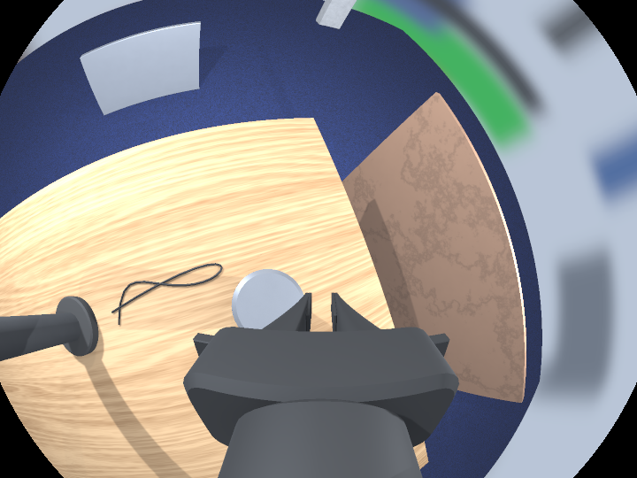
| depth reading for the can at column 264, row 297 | 18 cm |
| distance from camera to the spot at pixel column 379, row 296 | 36 cm |
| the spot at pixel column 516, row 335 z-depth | 36 cm |
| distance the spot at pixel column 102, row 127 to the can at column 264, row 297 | 158 cm |
